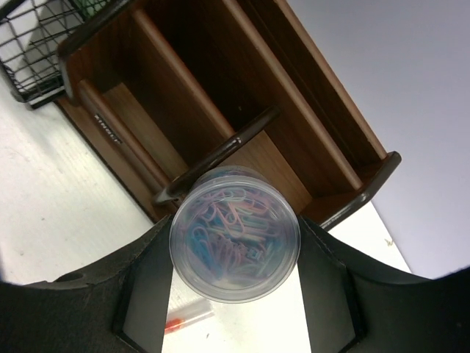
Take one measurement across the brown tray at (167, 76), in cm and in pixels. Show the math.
True span ≈ 17.6 cm
Edges: (125, 186), (314, 46)
Span in the image = √((314 - 125)² + (186 - 46)²) = 235 px
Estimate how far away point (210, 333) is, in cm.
25.9
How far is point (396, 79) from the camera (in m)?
0.272
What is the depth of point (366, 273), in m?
0.073
